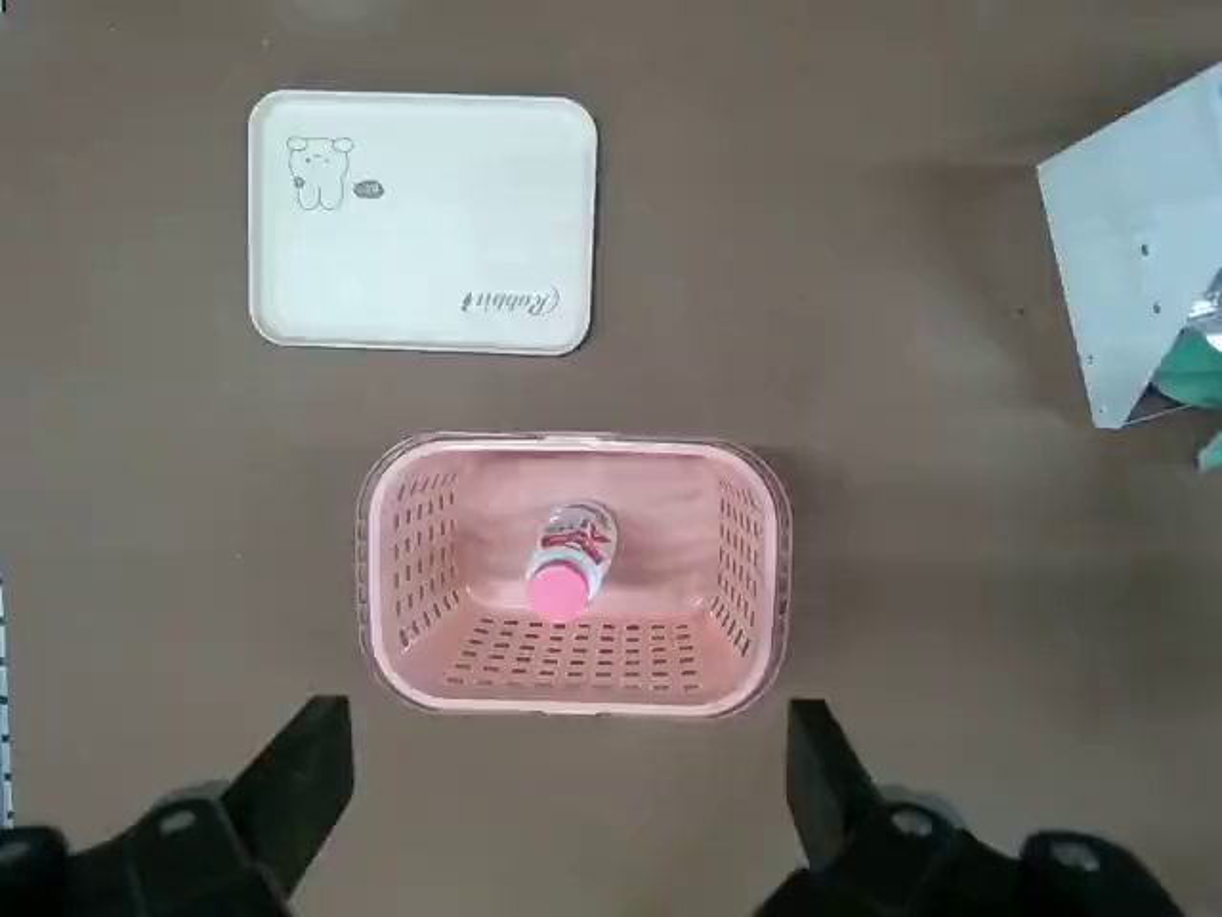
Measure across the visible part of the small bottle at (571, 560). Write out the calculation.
Physical size ≈ 5.2 cm
Edges: (535, 545), (603, 574)
Size in pixels = √((603 - 535)² + (574 - 545)²) = 74 px
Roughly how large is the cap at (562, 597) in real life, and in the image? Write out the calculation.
Physical size ≈ 3.8 cm
Edges: (536, 571), (578, 613)
Size in pixels = √((578 - 536)² + (613 - 571)²) = 59 px
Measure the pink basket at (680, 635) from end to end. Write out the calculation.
Physical size ≈ 29.9 cm
Edges: (358, 567), (787, 580)
Size in pixels = √((787 - 358)² + (580 - 567)²) = 429 px
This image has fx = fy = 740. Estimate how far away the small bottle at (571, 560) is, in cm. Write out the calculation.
Distance = focal length × physical size / size in pixels = 740 × 5.2 / 74 = 52.0 cm
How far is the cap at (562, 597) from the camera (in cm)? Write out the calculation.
Distance = focal length × physical size / size in pixels = 740 × 3.8 / 59 = 47.7 cm
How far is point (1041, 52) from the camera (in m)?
0.632
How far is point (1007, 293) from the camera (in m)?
0.652
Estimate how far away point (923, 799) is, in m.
0.696
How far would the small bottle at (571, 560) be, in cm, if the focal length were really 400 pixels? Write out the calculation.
Distance = focal length × physical size / size in pixels = 400 × 5.2 / 74 = 28.1 cm
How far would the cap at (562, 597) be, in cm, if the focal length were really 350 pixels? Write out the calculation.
Distance = focal length × physical size / size in pixels = 350 × 3.8 / 59 = 22.5 cm
